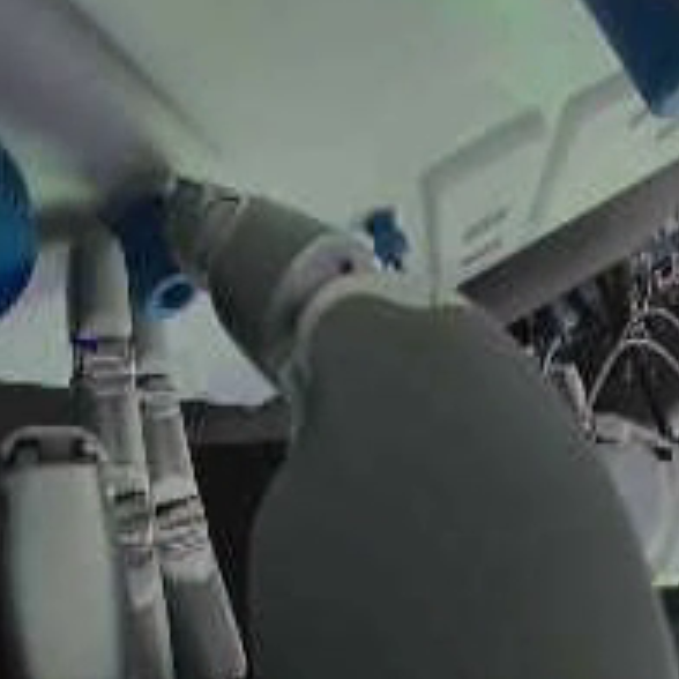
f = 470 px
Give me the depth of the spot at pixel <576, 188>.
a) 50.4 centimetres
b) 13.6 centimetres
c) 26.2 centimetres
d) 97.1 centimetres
c)
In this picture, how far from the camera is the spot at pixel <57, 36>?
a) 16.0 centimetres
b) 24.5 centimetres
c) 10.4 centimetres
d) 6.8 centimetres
d)
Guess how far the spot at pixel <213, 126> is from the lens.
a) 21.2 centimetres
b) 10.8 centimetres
b)
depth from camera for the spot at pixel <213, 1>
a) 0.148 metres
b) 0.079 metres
b)
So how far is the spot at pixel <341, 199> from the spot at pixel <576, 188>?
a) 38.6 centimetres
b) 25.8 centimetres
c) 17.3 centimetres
c)
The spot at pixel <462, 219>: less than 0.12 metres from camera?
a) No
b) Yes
a)
